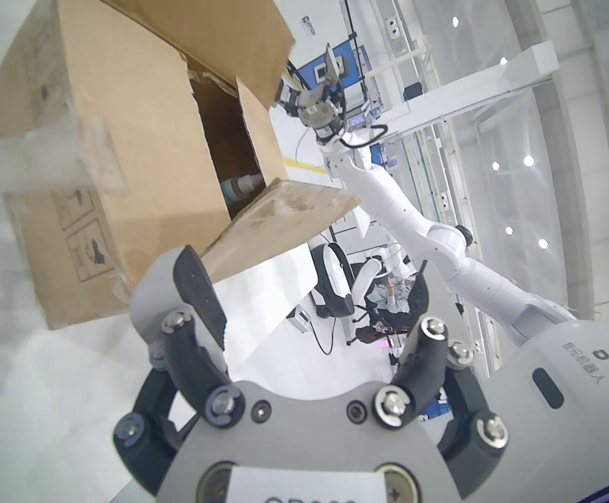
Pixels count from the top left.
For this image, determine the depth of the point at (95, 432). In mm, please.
205mm.

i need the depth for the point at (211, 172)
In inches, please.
Around 8.8in.

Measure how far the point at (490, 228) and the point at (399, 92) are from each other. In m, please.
Around 4.328m, point to point.

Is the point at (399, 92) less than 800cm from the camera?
yep

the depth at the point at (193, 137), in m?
Around 0.212m.

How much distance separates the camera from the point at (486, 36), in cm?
About 411.1cm from the camera.

